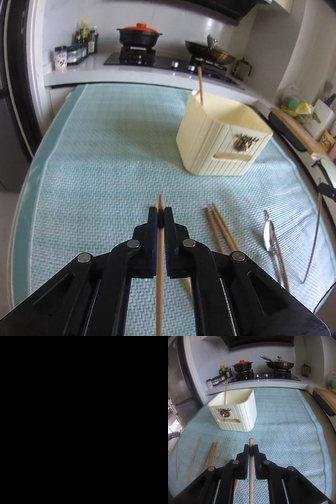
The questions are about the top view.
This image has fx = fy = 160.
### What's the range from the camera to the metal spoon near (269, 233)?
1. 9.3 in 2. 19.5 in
1

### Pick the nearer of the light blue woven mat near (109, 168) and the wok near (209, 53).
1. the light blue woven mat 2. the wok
1

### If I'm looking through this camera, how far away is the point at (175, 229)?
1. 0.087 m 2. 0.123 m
1

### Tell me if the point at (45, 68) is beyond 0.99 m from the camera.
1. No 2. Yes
1

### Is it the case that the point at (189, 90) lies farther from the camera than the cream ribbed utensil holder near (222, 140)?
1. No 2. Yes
2

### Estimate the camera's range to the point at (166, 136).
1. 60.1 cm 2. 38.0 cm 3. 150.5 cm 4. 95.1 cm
2

